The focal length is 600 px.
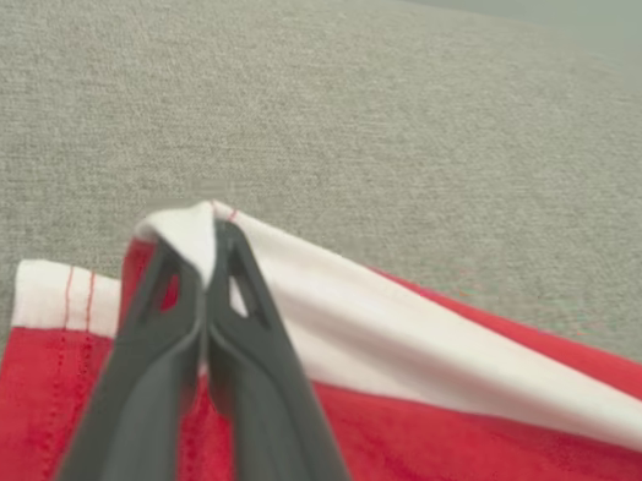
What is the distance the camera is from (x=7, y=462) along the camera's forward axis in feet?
0.342

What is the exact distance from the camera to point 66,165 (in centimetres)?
15.6

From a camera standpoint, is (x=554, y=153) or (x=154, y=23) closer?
(x=154, y=23)

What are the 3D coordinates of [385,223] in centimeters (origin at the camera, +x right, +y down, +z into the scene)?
(2.0, -0.6, 20.2)

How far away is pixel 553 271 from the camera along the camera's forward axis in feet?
0.745

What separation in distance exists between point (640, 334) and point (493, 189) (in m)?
0.067

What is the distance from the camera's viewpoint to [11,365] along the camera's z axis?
0.116m

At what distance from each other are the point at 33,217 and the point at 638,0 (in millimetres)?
970

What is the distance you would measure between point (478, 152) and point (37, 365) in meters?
0.191

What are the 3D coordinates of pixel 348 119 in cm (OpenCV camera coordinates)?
(1.0, -4.6, 23.0)

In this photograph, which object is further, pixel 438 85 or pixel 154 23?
pixel 438 85

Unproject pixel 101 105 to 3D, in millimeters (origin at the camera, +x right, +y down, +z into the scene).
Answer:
(-68, -43, 176)

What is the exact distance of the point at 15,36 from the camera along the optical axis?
0.179 metres

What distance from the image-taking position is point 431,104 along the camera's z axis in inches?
10.42

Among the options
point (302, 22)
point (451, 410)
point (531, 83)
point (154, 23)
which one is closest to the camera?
point (451, 410)

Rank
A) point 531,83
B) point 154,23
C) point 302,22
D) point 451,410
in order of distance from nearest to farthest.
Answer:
point 451,410, point 154,23, point 302,22, point 531,83

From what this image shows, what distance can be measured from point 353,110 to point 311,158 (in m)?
0.040

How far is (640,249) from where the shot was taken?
0.261 metres

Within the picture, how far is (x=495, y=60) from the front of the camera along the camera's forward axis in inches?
12.87

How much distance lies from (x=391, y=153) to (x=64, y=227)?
0.125m

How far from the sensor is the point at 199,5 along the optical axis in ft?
0.807

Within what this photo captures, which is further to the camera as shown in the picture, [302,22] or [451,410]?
[302,22]

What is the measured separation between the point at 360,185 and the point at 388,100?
59 mm
